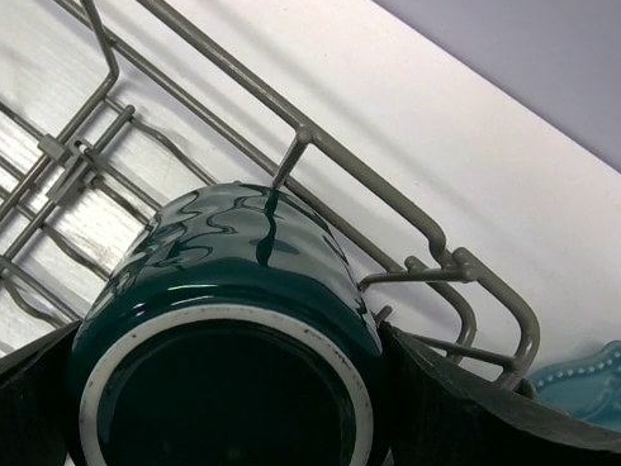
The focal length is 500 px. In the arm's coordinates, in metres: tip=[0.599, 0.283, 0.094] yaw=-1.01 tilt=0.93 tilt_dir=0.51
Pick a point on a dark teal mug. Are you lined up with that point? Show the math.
Dark teal mug: at (226, 377)
Going straight down, the gripper lands at: (230, 336)
Offset right in the picture ~ -0.002 m
Offset up in the picture ~ -0.006 m
Picture right, in the arm's axes = (cos(yaw), sin(yaw)) = (cos(-1.01), sin(-1.01)) = (0.532, -0.847)
Picture up, in the arm's axes = (-sin(yaw), cos(yaw)) = (0.847, 0.532)
Move = offset right * picture right + offset up * picture up = -0.002 * (0.532, -0.847) + (-0.006) * (0.847, 0.532) = (-0.006, -0.001) m
New position = tip + move = (0.599, 0.283) + (-0.006, -0.001) = (0.593, 0.282) m
Distance to move = sqrt((-0.006)**2 + (-0.001)**2) = 0.006 m
Lined up (within 0.02 m)? 0.006 < 0.02, so yes
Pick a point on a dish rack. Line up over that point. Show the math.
Dish rack: at (74, 172)
Going straight down, the gripper lands at: (230, 336)
Offset right in the picture ~ -0.066 m
Offset up in the picture ~ 0.065 m
Picture right, in the arm's axes = (cos(yaw), sin(yaw)) = (cos(-1.01), sin(-1.01)) = (0.532, -0.847)
Picture up, in the arm's axes = (-sin(yaw), cos(yaw)) = (0.847, 0.532)
Move = offset right * picture right + offset up * picture up = -0.066 * (0.532, -0.847) + 0.065 * (0.847, 0.532) = (0.020, 0.090) m
New position = tip + move = (0.599, 0.283) + (0.020, 0.090) = (0.619, 0.373) m
Distance to move = sqrt(0.020**2 + 0.090**2) = 0.092 m
Lined up before the move (within 0.02 m)? 0.092 >= 0.02, so no
